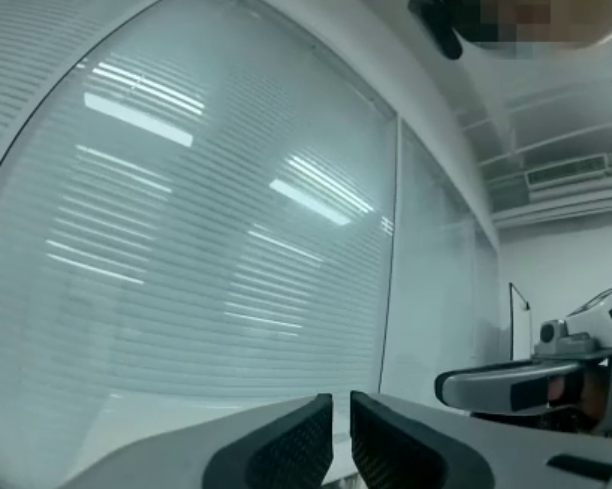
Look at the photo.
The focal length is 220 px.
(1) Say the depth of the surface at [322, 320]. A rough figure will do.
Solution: Approximately 0.56 metres.
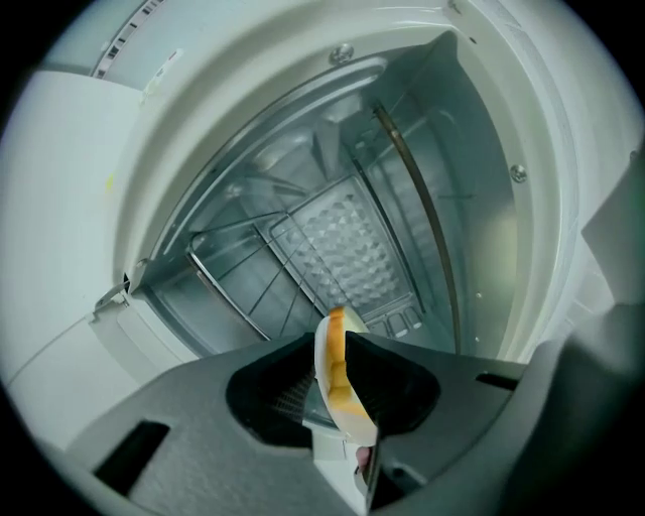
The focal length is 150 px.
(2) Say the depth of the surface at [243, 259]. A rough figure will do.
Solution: Approximately 0.21 metres.
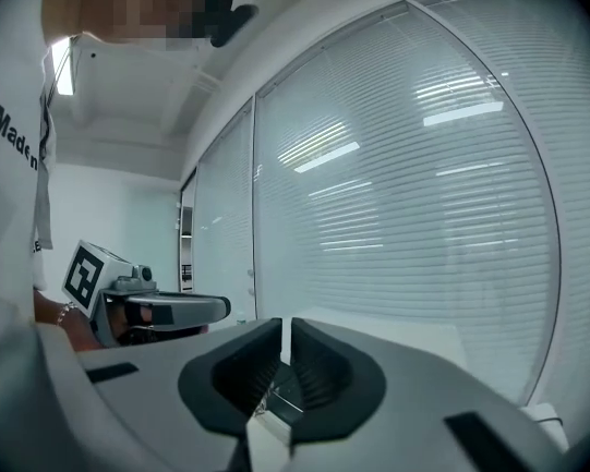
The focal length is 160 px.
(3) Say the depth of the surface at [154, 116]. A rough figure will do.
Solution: Approximately 1.75 metres.
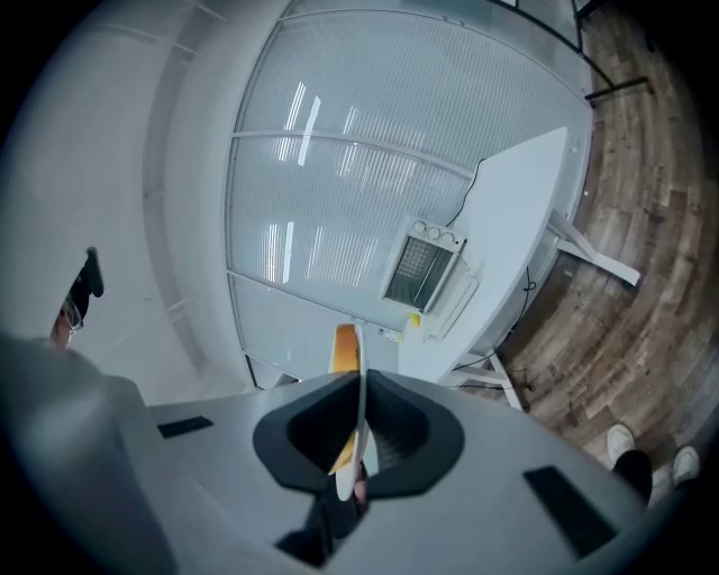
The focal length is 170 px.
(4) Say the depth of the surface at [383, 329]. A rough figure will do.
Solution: Approximately 1.13 metres.
